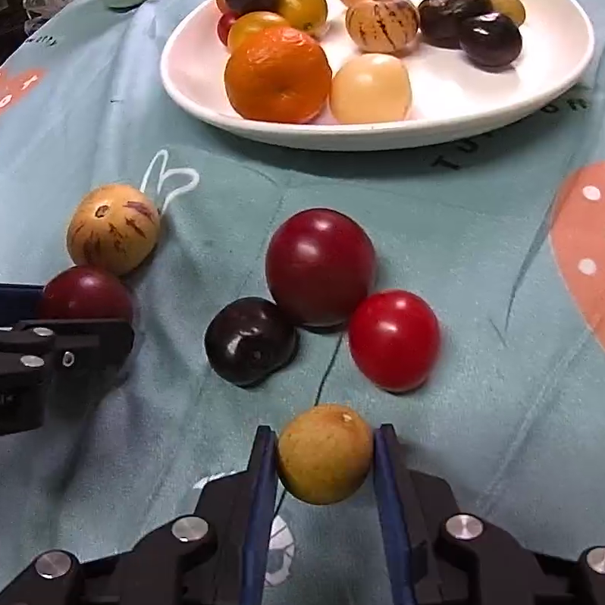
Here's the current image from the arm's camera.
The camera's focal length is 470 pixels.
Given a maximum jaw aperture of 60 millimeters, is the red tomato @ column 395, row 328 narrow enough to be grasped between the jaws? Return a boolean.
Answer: true
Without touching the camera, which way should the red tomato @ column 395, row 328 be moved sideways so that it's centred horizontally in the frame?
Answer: left
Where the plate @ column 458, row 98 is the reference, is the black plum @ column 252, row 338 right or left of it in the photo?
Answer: left
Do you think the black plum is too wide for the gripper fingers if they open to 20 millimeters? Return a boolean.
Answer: true
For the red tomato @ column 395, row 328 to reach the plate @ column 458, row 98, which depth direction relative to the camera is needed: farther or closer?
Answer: farther
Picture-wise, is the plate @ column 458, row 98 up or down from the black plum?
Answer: up
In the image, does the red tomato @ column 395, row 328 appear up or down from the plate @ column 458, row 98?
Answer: down
